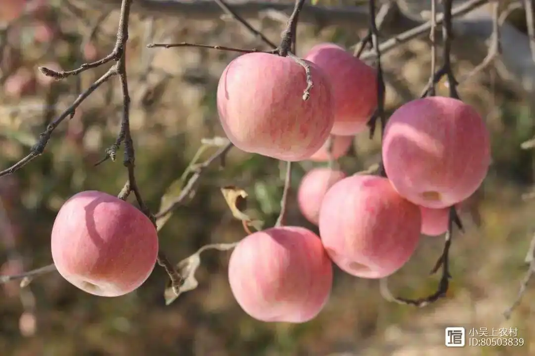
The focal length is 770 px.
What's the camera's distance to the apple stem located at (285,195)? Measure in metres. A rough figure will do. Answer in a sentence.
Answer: The apple stem located at (285,195) sits 0.61 metres from the camera.
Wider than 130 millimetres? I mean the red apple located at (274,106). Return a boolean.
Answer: false
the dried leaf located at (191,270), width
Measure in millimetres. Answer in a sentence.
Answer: The real-world width of the dried leaf located at (191,270) is close to 24 millimetres.
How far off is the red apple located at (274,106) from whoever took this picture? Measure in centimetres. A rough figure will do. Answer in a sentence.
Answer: The distance between the lens and the red apple located at (274,106) is 48 centimetres.
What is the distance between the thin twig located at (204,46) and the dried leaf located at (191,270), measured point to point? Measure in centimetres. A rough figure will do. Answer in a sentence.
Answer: The Euclidean distance from the thin twig located at (204,46) to the dried leaf located at (191,270) measures 22 centimetres.
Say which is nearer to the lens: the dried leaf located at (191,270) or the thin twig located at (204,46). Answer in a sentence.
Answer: Of the dried leaf located at (191,270) and the thin twig located at (204,46), nearest the camera position is the thin twig.
